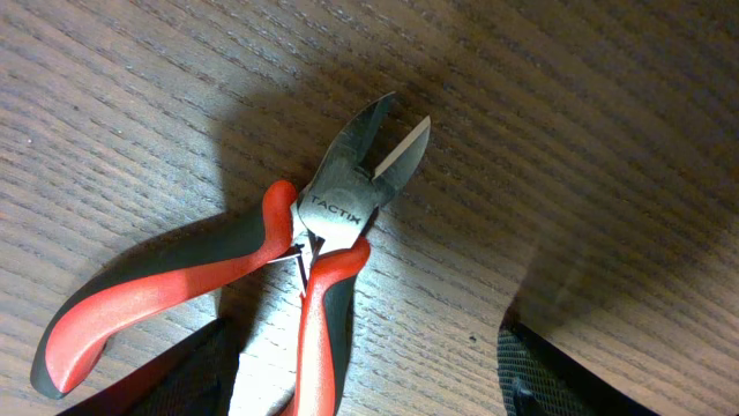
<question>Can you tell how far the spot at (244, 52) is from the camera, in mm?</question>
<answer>~66 millimetres</answer>
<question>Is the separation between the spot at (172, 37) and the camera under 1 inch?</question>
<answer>no</answer>
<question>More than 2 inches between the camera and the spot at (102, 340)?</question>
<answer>yes</answer>
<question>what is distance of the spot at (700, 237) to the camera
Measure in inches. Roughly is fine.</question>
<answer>~3 inches</answer>
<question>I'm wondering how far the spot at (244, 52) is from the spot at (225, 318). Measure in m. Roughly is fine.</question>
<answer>~0.06 metres</answer>
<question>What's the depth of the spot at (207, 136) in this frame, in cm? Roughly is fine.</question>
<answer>~7 centimetres</answer>
